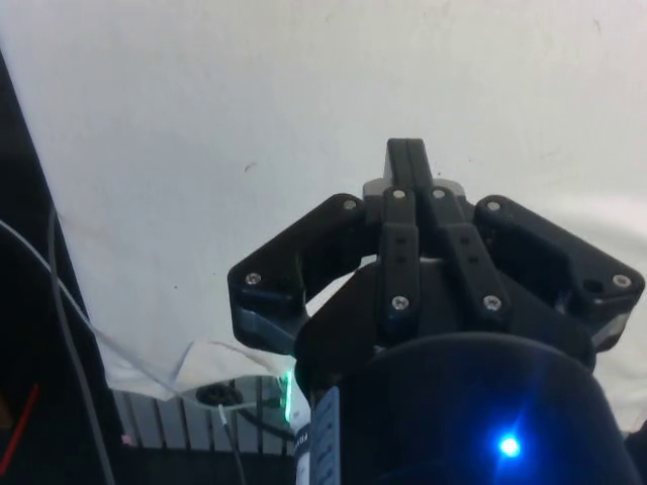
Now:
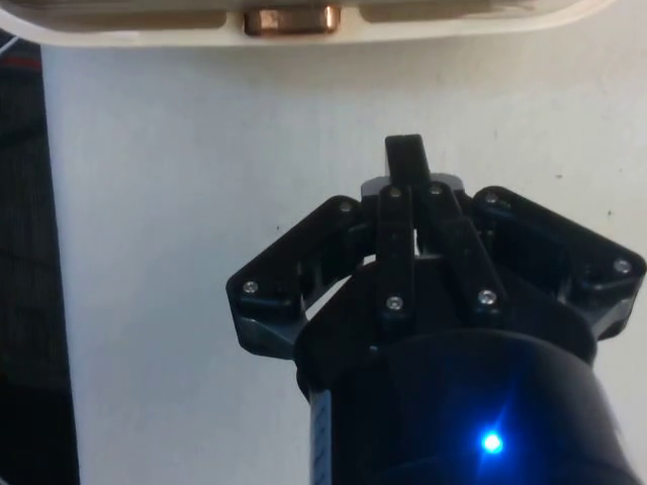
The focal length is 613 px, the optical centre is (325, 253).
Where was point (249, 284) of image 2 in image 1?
moved
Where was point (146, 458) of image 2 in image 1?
[104, 177]
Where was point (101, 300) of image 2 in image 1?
[27, 32]
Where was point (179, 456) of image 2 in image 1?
[132, 173]
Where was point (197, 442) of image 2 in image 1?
[145, 159]
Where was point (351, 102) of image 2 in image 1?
out of view
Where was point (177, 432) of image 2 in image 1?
[125, 153]
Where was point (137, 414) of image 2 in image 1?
[87, 139]
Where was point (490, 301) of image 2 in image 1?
moved
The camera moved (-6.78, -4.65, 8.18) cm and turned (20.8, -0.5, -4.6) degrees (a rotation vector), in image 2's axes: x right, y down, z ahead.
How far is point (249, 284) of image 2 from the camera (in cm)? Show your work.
Match in image 1: it moved, so can't triangulate
Estimated depth ≈ 16.4 cm
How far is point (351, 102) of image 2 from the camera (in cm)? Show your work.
Match in image 1: out of view, so can't triangulate
Estimated depth ≈ 43.2 cm
